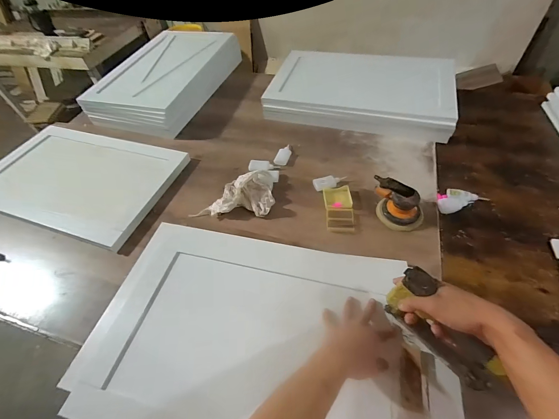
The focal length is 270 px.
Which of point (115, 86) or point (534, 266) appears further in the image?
point (115, 86)

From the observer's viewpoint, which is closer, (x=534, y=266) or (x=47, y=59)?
(x=534, y=266)

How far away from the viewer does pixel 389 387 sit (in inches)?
18.15

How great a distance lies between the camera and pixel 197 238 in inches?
26.68

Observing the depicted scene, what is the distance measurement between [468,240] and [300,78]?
2.547 ft

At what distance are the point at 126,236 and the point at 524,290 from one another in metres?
1.00

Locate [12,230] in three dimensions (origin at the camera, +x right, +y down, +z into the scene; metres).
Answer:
(-0.763, 0.060, 0.780)

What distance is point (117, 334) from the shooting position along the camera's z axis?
54.7 centimetres

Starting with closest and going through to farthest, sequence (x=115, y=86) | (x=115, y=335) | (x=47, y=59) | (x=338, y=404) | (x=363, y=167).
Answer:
(x=338, y=404), (x=115, y=335), (x=363, y=167), (x=115, y=86), (x=47, y=59)

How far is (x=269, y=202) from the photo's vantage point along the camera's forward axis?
78.4 centimetres

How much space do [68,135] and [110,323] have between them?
0.82 meters

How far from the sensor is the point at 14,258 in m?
0.73

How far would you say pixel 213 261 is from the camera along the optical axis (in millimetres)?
634

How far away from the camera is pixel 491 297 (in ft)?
2.00

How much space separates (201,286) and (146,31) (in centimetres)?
239.9

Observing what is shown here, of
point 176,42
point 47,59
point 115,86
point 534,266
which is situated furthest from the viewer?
point 47,59

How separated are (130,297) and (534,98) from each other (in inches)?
59.07

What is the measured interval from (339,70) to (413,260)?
75.1cm

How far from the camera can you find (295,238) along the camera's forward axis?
2.482 ft

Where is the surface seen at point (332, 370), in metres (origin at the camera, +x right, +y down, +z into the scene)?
(0.069, 0.209, 0.356)

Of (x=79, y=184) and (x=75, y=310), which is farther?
(x=79, y=184)

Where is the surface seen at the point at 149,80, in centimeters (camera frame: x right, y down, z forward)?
(-54.6, -54.5, 115.4)

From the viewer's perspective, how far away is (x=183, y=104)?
105.1 centimetres
